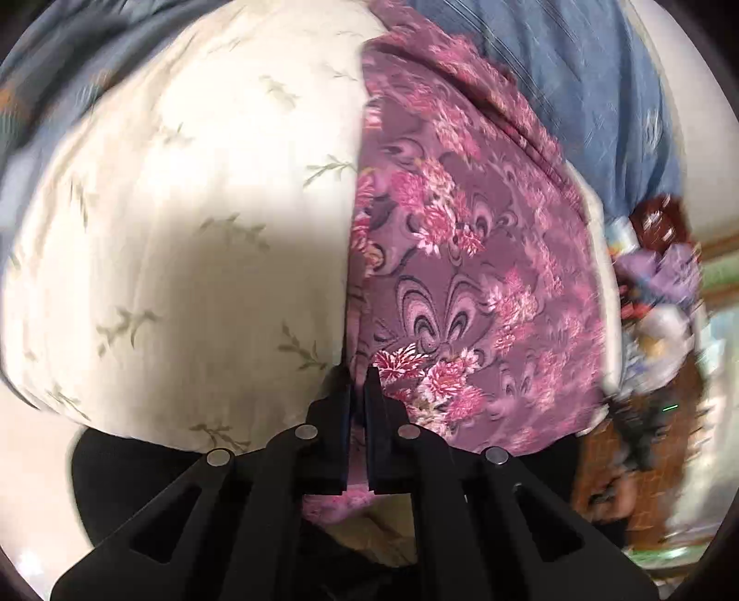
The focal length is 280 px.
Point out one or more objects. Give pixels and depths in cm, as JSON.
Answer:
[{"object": "purple floral garment", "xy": [471, 259], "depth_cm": 15.0}, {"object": "cream leaf-print sheet", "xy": [185, 208], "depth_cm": 8.1}]

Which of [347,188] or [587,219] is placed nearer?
[347,188]

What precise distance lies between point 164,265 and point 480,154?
0.202 m

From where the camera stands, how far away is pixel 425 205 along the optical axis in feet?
0.432

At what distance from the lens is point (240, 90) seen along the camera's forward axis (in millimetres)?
92

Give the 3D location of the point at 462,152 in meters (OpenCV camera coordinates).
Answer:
(0.065, -0.100, 0.157)

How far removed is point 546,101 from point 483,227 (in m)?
0.442

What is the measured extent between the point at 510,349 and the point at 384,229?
0.120 meters

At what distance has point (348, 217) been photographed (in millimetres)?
113

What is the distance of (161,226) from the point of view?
77mm

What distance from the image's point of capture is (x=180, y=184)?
80 millimetres

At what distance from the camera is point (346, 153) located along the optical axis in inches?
4.51

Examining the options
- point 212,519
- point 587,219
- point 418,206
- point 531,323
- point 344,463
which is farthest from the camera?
point 587,219

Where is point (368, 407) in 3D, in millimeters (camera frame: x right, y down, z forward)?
(2, 33, 89)

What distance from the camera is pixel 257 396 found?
0.094 meters

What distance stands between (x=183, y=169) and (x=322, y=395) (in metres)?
0.103

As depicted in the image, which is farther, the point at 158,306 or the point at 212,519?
the point at 158,306

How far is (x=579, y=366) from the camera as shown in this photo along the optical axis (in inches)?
10.00
